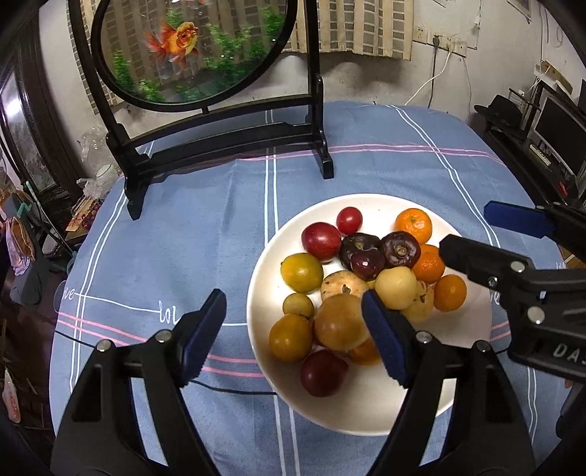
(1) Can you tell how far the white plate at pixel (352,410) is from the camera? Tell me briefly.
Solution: 142 mm, roughly.
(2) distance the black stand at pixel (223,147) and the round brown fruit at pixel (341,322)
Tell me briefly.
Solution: Close to 323 mm.
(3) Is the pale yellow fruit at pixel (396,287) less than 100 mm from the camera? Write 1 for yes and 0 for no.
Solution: 0
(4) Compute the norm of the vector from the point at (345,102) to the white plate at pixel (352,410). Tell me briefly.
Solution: Roughly 576 mm in a straight line.
